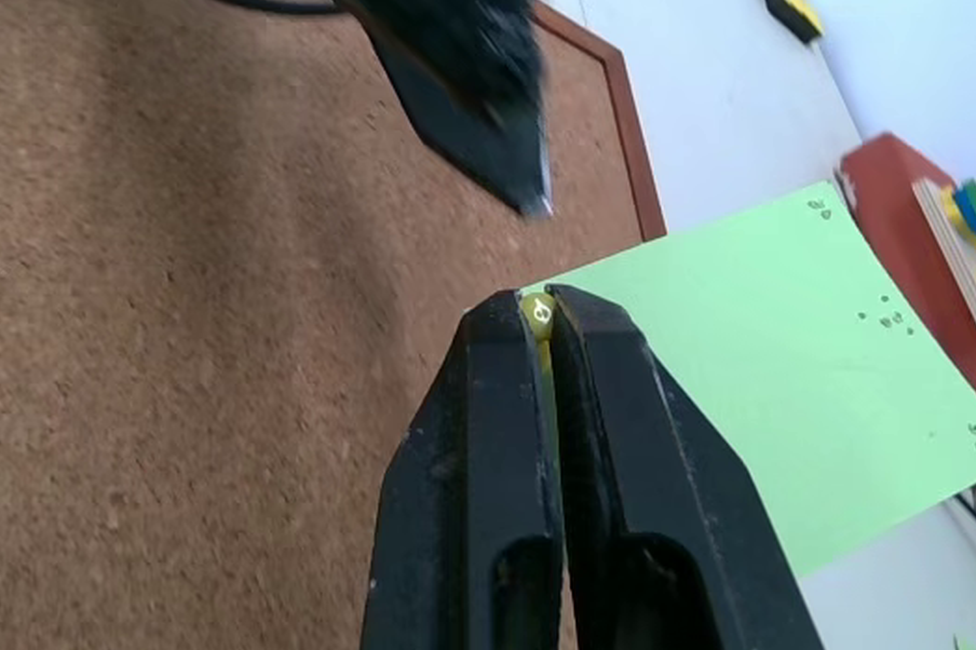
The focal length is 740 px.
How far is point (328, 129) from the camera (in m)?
0.240
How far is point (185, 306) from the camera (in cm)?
17.9
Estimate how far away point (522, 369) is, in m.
0.075
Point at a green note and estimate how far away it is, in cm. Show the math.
Position in the image: (770, 310)
Opposite edges: (692, 231), (902, 521)
Span in pixels = sqrt((902 - 692)^2 + (521 - 231)^2) = 358 px
Real span ≈ 5.9 cm
Depth = focal length * real span / span in pixels = 740 * 5.9 / 358 = 12.2 cm
